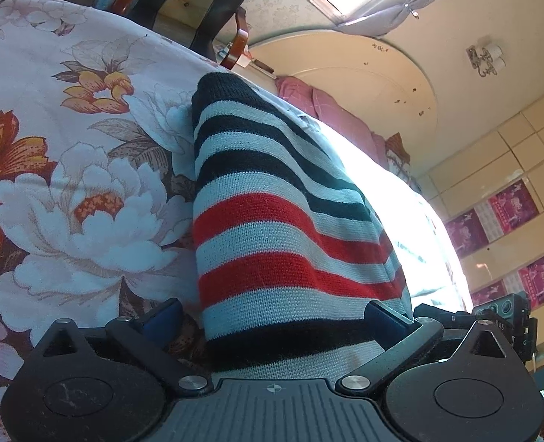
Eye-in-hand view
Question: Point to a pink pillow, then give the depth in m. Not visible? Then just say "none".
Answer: (330, 105), 1.6 m

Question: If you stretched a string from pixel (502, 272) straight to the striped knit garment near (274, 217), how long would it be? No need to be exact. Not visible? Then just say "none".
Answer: Best guess: 2.8 m.

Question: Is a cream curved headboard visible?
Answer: yes

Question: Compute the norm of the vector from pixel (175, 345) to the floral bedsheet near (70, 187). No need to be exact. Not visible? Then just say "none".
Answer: Roughly 0.1 m.

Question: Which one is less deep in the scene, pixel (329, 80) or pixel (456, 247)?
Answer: Pixel (329, 80), I think.

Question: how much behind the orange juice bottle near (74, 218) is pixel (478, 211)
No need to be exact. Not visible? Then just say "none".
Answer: none

